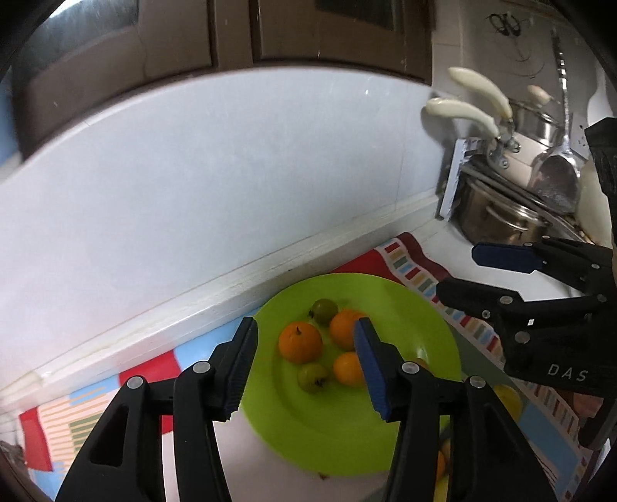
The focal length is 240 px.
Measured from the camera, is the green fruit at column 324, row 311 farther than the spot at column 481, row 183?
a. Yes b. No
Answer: b
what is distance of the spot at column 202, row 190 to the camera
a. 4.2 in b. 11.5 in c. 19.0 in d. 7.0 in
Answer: d
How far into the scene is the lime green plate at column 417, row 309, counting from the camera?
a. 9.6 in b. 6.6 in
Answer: a
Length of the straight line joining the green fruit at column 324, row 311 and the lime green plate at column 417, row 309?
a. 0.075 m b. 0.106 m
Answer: b
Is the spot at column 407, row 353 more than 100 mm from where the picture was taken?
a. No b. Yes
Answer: b
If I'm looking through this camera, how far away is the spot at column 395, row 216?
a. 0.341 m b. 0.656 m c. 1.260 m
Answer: a
